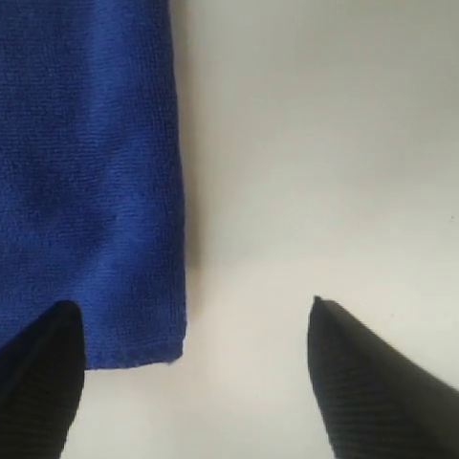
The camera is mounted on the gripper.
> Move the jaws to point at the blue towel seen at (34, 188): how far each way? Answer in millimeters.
48 millimeters left; 28 millimeters up
